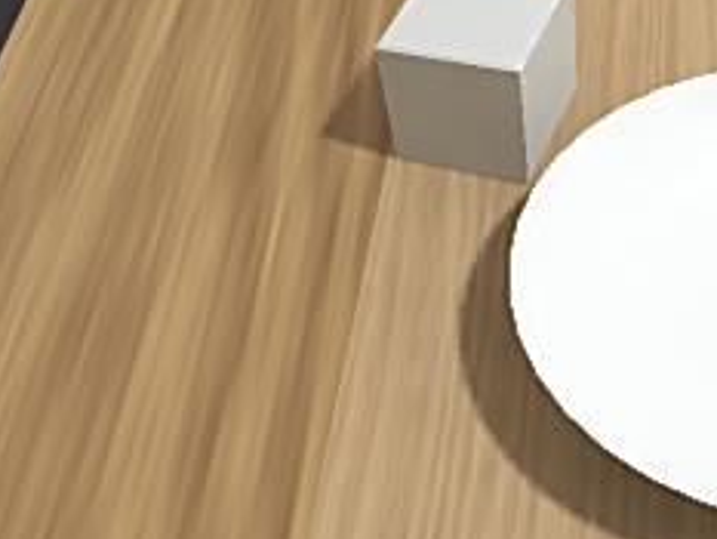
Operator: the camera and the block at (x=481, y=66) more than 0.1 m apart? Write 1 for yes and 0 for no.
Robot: 1
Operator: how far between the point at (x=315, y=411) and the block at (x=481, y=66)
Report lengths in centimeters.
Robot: 7.3 cm
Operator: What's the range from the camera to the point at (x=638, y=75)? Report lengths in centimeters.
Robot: 24.5 cm
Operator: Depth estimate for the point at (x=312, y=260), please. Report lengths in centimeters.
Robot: 22.7 cm
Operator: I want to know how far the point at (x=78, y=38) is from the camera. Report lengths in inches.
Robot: 11.6 in
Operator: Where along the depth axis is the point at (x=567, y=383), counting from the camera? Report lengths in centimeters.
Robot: 17.2 cm
